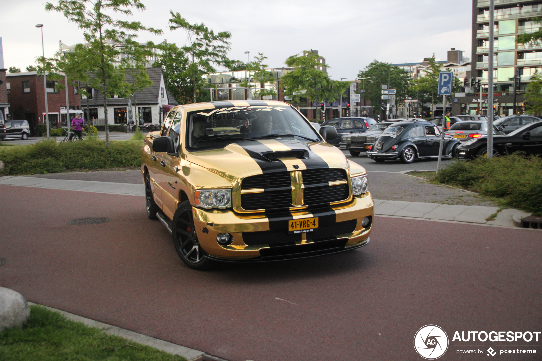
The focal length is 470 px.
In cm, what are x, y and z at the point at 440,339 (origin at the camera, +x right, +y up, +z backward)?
(132, -124, -366)

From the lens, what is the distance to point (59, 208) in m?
9.51

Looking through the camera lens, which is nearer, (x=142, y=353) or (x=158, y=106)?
(x=142, y=353)

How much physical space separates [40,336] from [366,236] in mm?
3357

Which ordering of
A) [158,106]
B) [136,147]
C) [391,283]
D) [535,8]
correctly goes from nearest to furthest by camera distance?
[391,283], [136,147], [158,106], [535,8]

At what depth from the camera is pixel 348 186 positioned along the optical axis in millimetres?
5152

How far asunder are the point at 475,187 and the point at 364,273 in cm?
684

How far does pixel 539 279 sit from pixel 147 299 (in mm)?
4080

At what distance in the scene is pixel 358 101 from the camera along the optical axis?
43.6 meters

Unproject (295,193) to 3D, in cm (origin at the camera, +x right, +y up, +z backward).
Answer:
(25, -13, -482)

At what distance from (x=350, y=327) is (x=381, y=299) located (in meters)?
0.71

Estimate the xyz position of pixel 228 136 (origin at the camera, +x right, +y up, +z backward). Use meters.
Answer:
(-0.53, 0.54, -5.82)

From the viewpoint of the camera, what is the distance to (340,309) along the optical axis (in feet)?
13.9

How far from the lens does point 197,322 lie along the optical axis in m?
4.01

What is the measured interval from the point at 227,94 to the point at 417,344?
78215 mm

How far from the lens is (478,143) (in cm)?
1504

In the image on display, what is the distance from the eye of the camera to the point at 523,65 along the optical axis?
250ft

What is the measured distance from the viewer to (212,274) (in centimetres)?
525

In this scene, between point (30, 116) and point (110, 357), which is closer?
point (110, 357)

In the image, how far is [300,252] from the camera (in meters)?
4.86

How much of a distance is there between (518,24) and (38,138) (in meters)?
72.8

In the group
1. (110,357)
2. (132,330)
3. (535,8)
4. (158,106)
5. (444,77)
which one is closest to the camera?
(110,357)

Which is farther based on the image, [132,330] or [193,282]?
[193,282]
